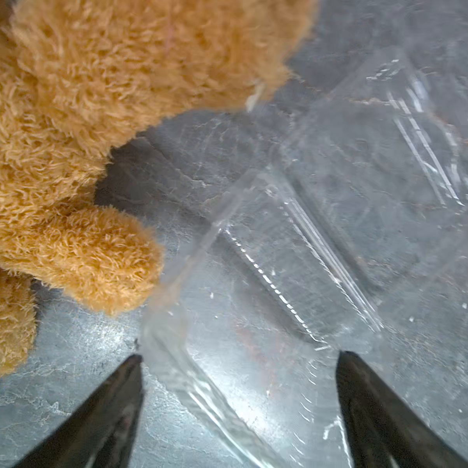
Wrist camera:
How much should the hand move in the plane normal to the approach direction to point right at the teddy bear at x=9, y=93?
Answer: Move 9.1 cm left and 8.4 cm up.
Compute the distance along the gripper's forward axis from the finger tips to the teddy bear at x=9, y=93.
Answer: Still 5.1 cm.
